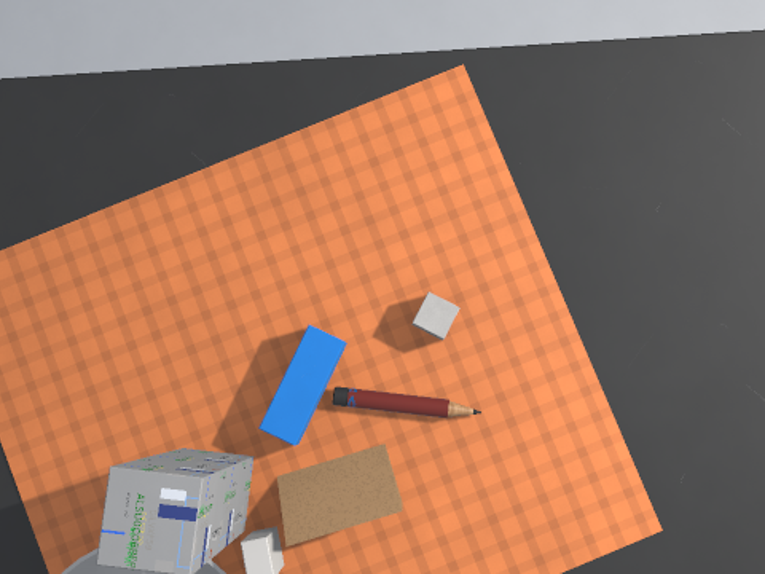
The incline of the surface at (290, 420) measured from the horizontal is 0°.
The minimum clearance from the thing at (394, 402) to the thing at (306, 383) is 0.7 centimetres.
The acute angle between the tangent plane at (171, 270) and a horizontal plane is 0°.
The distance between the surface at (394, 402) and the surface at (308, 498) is 9.8 centimetres.
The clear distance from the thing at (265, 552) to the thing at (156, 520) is 0.6 centimetres.
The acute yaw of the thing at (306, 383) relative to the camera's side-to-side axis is 65°.
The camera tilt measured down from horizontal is 84°.
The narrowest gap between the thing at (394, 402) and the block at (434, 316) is 4.6 centimetres.
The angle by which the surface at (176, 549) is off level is 0°.
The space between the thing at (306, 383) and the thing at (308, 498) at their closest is 1.9 centimetres.
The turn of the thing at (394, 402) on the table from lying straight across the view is 7°.
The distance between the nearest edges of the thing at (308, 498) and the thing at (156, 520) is 2.0 centimetres.
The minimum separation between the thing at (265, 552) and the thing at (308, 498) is 1.1 centimetres.
